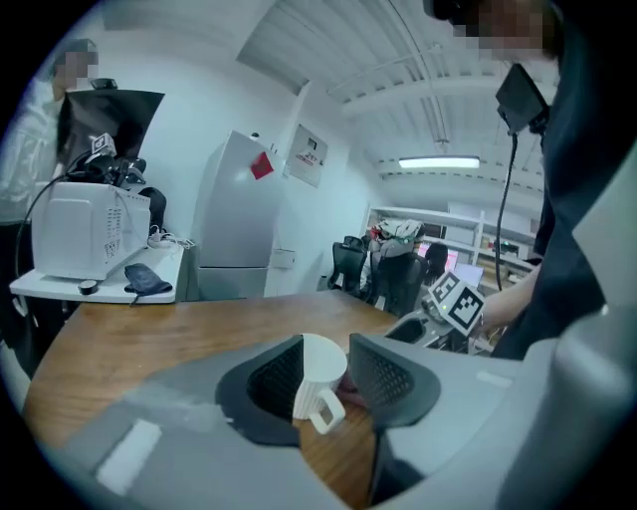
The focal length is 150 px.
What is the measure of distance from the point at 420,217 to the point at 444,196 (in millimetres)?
913

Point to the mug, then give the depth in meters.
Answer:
[320,378], 0.149 meters

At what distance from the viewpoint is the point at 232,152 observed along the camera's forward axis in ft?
2.39

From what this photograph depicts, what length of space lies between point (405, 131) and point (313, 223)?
2004mm

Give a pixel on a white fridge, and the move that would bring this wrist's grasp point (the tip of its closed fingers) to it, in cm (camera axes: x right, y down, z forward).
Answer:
[233,213], offset (-56.4, -32.9, 74.5)

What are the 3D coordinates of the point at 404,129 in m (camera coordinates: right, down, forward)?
(1.230, -1.876, 1.648)

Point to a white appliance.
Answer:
(86,234)

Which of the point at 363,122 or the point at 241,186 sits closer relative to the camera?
the point at 241,186

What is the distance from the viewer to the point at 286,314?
44.6 cm

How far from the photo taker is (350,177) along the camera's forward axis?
214.9 cm

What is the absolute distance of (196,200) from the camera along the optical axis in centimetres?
96.7

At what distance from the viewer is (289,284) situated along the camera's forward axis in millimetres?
1754

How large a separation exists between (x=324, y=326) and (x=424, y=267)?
0.81 metres

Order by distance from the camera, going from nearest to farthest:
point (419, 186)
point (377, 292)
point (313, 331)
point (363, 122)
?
point (313, 331) < point (377, 292) < point (363, 122) < point (419, 186)

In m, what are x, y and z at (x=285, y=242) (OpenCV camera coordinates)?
(-0.386, -0.155, 1.582)

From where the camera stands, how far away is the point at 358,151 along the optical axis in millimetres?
2153

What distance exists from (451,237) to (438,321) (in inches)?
120.78

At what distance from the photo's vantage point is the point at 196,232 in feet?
2.78

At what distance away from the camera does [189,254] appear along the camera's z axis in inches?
32.15

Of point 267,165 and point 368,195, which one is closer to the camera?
point 267,165
